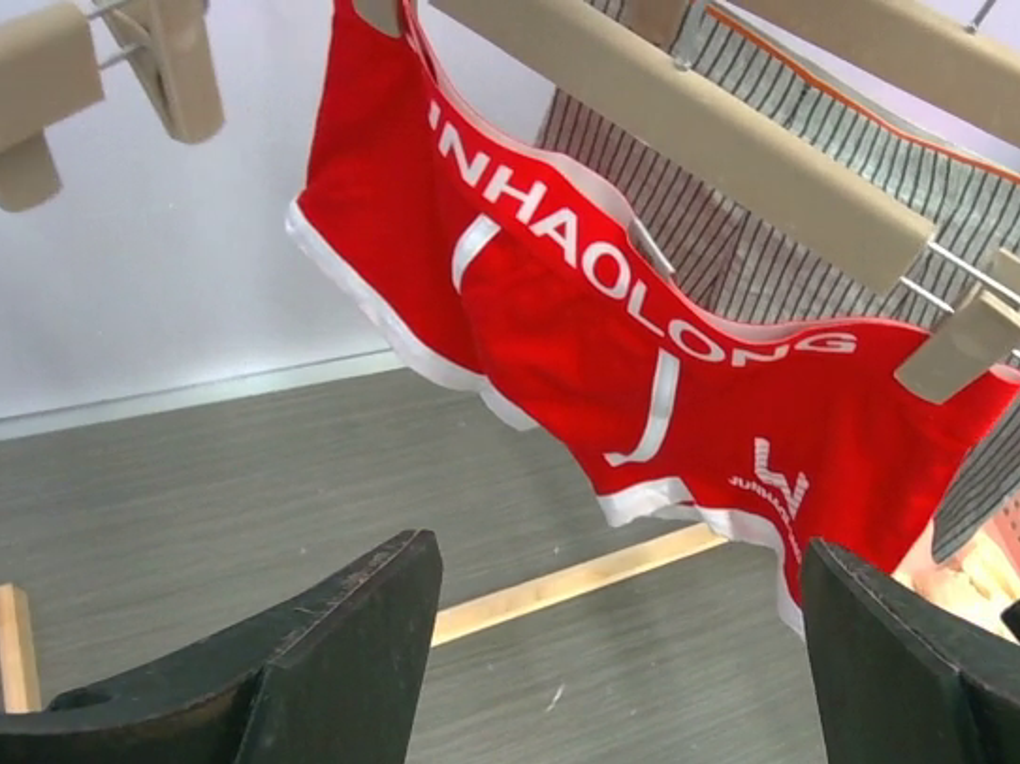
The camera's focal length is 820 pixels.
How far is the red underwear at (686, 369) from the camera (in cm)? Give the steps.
Physical size: about 31.3 cm
Opposite edges: (315, 142), (928, 517)
Apparent size = sqrt((928 - 315)^2 + (517 - 142)^2) = 719 px
Distance = focal length * physical size / apparent size = 820 * 31.3 / 719 = 35.7 cm
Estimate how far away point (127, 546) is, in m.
0.623
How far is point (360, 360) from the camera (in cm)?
74.9
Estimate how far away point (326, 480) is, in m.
0.683
